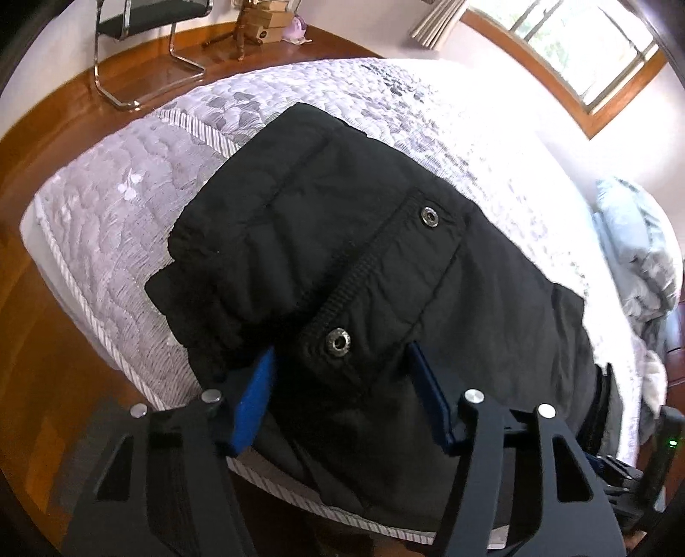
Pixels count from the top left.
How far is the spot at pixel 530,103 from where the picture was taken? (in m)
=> About 1.136 m.
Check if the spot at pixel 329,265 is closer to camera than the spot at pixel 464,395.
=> No
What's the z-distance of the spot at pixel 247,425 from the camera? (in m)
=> About 0.070 m from the camera.
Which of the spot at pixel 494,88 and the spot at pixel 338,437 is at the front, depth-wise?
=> It looks like the spot at pixel 338,437 is nearer.
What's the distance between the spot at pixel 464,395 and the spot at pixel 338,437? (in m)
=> I'd say 0.056 m.
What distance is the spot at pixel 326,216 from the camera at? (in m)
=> The camera is 0.115 m from the spot at pixel 326,216.
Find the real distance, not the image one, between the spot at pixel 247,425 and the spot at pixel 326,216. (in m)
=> Roughly 0.090 m in a straight line.
